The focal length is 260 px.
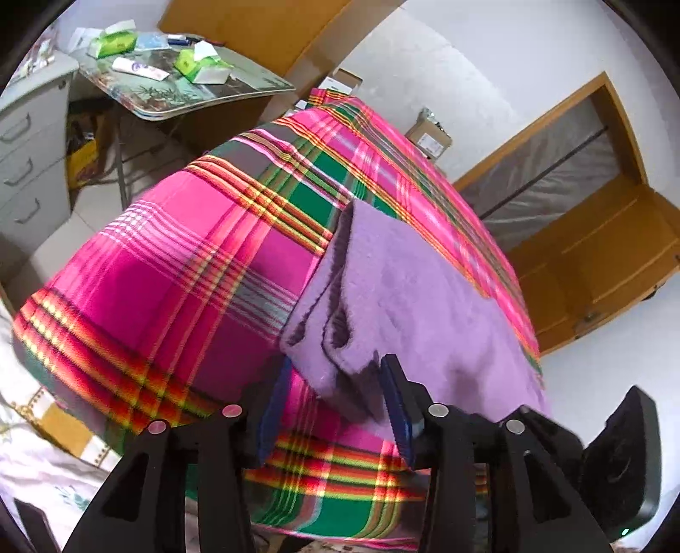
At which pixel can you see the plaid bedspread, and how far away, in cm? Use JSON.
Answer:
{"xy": [191, 277], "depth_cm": 11.6}

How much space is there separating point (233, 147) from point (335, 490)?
0.803ft

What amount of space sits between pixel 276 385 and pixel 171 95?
563mm

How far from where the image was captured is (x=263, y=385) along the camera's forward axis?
90 millimetres

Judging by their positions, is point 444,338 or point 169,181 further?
point 444,338

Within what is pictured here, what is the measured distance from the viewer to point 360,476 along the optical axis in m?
0.120

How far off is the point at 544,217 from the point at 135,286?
7.486 ft

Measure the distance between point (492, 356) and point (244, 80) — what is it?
0.827 meters

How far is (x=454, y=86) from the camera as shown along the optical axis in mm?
962

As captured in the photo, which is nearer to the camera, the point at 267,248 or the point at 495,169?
the point at 267,248

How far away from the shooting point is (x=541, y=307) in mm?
1209

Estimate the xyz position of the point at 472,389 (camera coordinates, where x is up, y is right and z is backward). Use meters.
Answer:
(-0.090, 0.124, -0.207)

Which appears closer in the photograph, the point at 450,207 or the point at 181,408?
the point at 181,408

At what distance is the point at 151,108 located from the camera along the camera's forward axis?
0.918 ft

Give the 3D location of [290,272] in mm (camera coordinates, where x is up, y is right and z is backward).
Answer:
(12, -29, -159)

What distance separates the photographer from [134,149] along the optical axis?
0.757 m

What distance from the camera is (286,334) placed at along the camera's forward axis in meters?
0.135

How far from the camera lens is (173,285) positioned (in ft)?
0.353
